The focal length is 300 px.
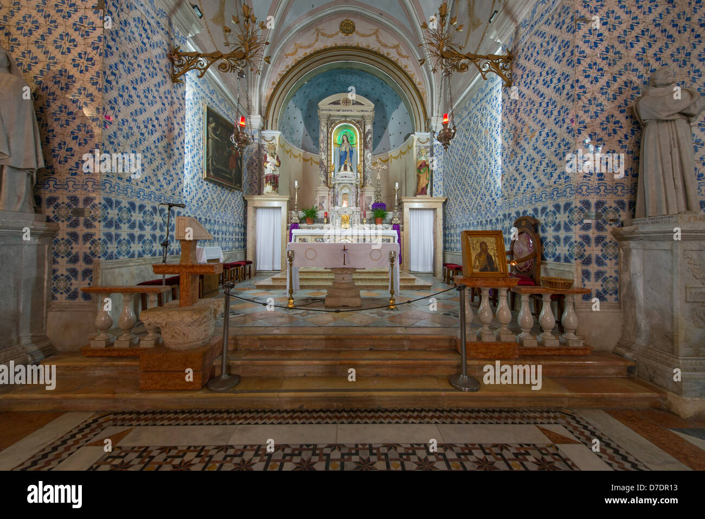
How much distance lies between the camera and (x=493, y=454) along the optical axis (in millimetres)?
2197

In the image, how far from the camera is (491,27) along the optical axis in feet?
18.4

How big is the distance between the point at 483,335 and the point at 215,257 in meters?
5.94

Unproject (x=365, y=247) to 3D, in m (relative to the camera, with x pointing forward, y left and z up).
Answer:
(5.20, -0.23, 0.21)

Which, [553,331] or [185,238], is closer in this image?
[185,238]

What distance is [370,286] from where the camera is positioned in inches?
284

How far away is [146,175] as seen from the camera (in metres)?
4.61

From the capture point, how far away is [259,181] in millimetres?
10273

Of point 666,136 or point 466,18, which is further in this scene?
point 466,18

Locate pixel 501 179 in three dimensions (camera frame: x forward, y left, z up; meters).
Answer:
(5.99, -2.96, 1.59)

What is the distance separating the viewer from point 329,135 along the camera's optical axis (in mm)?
11547

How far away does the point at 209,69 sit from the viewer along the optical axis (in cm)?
705

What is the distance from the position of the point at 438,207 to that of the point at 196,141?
7385mm

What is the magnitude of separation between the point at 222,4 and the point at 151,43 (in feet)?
13.1

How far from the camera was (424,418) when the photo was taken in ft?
8.73

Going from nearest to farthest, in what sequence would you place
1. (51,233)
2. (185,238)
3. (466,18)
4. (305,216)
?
(185,238) < (51,233) < (466,18) < (305,216)

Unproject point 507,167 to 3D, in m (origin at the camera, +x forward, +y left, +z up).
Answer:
(5.51, -2.83, 1.68)

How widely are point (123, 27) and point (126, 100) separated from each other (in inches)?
38.0

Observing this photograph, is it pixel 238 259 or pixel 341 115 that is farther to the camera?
pixel 341 115

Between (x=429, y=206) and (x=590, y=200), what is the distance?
258 inches

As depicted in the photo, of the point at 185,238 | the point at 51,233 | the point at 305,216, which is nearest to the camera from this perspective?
the point at 185,238

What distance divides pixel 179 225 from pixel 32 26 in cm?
352

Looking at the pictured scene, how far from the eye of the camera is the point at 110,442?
7.59 ft
